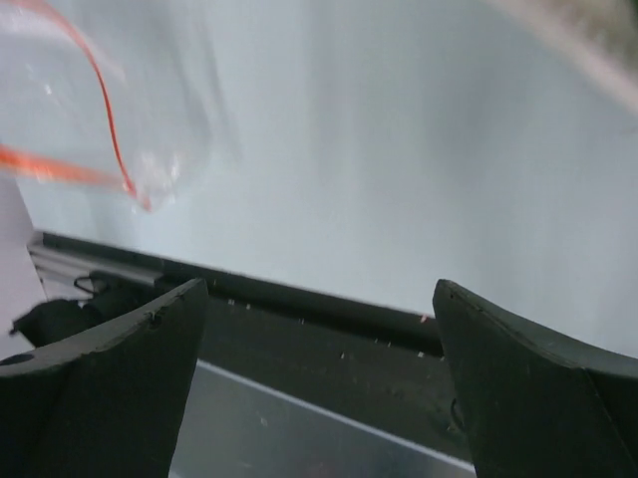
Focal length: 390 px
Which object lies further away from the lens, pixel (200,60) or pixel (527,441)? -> pixel (200,60)
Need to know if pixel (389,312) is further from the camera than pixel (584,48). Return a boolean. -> true
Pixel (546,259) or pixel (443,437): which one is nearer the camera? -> pixel (546,259)
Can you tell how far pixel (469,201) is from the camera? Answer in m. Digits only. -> 0.302
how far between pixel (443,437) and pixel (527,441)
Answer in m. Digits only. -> 0.362
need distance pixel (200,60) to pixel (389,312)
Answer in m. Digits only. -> 0.308
